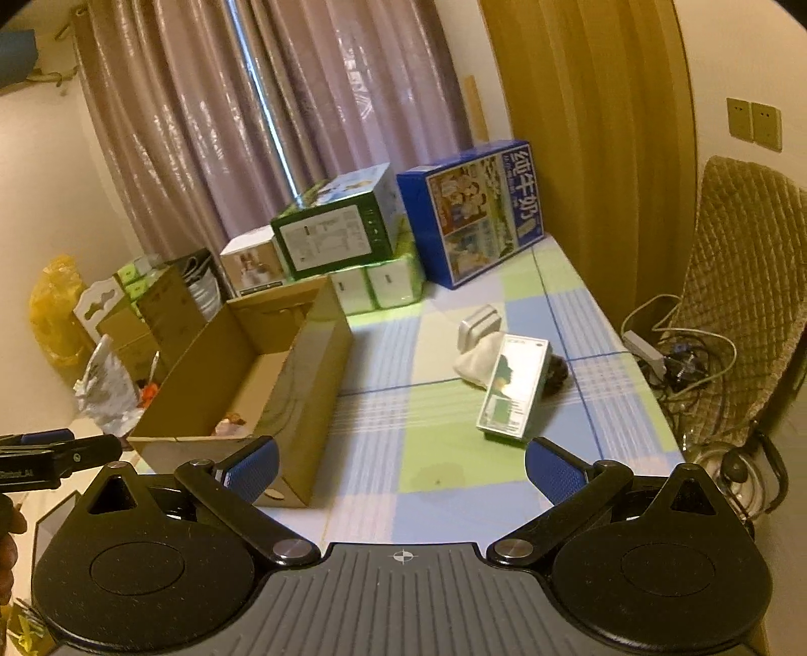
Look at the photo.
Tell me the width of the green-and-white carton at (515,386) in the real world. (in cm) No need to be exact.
roughly 6 centimeters
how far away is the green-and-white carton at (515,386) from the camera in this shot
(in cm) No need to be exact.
roughly 40 centimeters
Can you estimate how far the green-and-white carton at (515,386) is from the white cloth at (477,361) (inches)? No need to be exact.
roughly 3 inches
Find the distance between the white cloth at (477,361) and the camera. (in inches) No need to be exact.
roughly 18 inches
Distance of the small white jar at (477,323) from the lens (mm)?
roughly 500 millimeters
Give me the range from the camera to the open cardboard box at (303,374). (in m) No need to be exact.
roughly 0.45 meters
